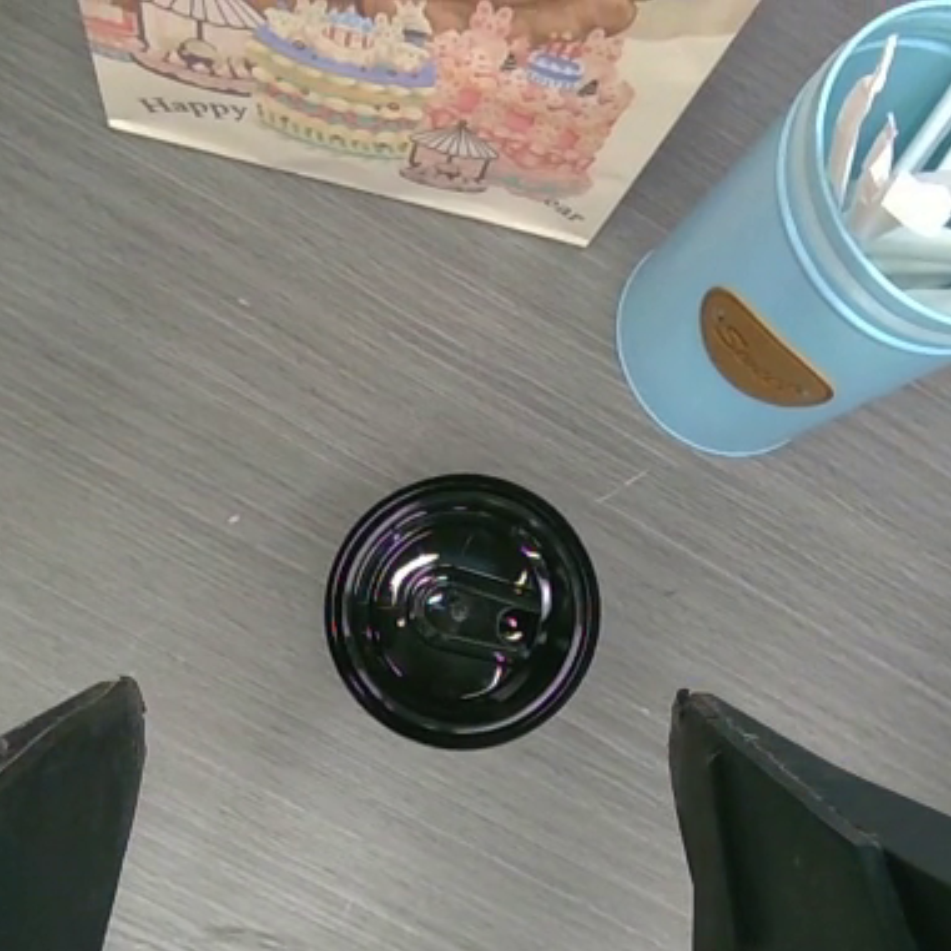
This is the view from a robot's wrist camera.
A point further along the ray from the black round lid past the cup lies on which side of the cup, right or left? -> right
Dragging a cursor across the photo from the left edge to the right edge, which would it pass first, the cup or the black round lid? -> the black round lid
If your eyes travel down the frame, which of the cup or the black round lid is the final one they meet? -> the black round lid
